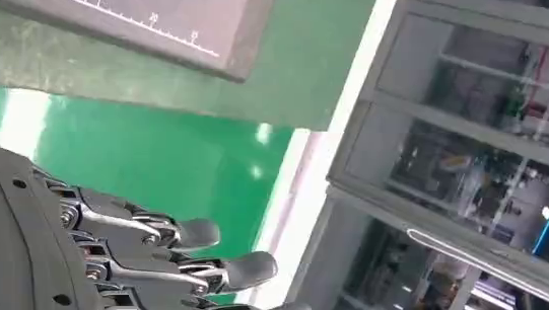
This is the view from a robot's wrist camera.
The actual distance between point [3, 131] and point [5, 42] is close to 0.08 m.
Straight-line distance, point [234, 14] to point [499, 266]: 2.09 m.
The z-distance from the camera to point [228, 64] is 0.41 m.
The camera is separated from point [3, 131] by 0.32 m.
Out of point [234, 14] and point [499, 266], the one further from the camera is point [499, 266].
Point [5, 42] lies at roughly 0.27 m from the camera.
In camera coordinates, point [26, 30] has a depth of 0.28 m.
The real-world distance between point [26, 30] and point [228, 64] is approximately 0.18 m.
